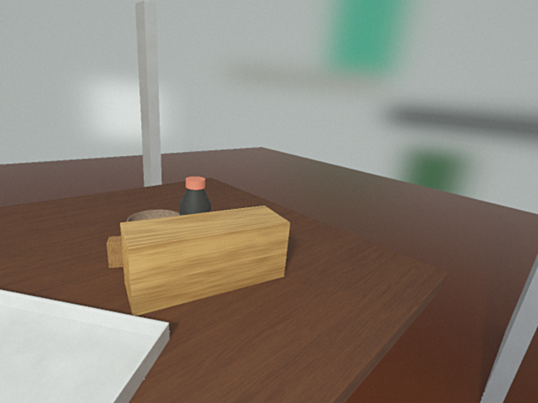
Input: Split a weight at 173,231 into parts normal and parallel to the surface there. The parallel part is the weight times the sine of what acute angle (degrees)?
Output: 0°
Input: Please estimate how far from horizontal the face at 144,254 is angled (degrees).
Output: 90°
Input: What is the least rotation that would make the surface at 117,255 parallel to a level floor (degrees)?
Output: 90°
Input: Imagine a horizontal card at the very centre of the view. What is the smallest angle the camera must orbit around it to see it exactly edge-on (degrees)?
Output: 19°
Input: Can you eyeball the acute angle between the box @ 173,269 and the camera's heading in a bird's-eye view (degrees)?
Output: 58°
